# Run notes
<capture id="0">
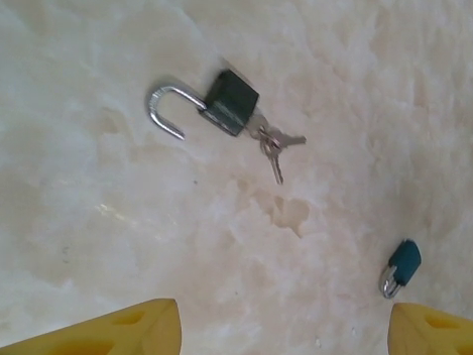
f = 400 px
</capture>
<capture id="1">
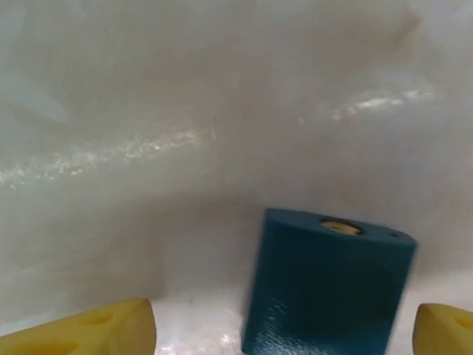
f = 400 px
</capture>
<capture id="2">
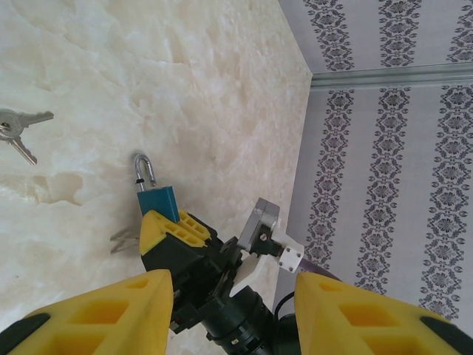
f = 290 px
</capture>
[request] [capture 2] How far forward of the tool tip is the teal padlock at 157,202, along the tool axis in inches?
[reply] 6.7 inches.
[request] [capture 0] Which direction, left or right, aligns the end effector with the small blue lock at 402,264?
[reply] Right.
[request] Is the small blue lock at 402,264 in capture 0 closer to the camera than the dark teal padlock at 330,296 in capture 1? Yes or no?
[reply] No.
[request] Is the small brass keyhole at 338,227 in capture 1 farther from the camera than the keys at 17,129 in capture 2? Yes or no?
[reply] No.
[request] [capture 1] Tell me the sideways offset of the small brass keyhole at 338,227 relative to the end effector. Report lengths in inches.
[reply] Right 0.5 inches.
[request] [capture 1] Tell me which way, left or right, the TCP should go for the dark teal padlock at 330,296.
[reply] Right.
